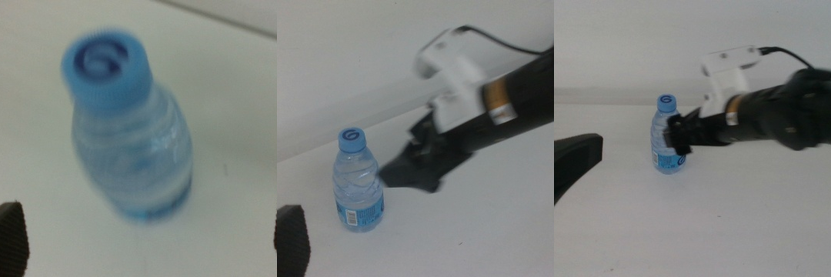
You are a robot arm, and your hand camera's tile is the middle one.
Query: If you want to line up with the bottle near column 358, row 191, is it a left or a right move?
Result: left
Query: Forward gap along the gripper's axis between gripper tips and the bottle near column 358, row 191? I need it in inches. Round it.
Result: 11 inches
